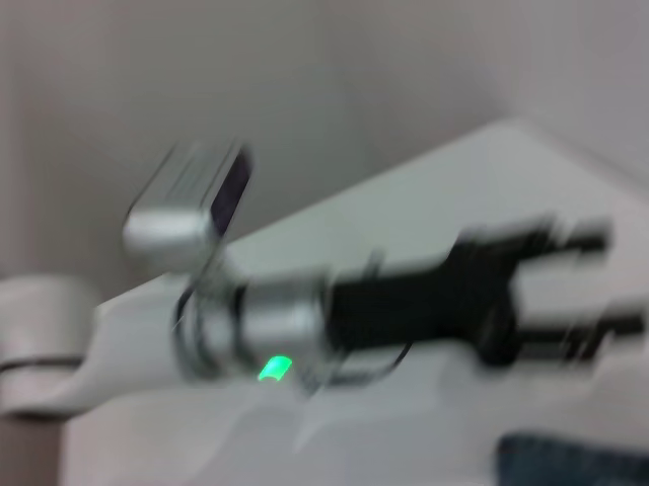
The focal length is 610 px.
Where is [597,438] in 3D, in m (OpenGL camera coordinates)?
(0.168, -0.123, -0.392)

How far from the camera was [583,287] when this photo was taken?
490 millimetres

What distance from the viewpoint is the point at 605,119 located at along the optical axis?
22.54 inches

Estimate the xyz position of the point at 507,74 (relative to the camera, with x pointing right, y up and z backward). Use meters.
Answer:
(0.200, 0.194, -0.703)

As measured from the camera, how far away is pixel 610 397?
410 mm

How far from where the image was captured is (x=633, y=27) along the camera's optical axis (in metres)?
0.475

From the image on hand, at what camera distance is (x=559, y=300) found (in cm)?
48.8

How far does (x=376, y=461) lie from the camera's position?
1.422 feet

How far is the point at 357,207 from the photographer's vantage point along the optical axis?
69.0 centimetres

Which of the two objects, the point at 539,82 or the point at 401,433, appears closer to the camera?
the point at 401,433

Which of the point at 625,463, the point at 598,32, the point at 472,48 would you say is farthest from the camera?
the point at 472,48

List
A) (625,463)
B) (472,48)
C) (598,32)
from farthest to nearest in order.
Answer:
(472,48)
(598,32)
(625,463)

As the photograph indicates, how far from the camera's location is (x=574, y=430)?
0.401 meters

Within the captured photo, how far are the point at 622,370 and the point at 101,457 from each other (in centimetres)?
42.2

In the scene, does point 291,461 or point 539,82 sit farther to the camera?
point 539,82

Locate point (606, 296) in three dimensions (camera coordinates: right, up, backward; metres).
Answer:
(0.211, -0.040, -0.475)

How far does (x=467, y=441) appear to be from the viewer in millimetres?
420

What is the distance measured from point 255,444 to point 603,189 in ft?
1.258

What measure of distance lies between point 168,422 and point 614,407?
1.163ft

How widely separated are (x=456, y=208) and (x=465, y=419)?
9.94 inches

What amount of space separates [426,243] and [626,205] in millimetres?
178

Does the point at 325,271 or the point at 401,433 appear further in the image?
the point at 325,271

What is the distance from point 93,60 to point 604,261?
1002mm
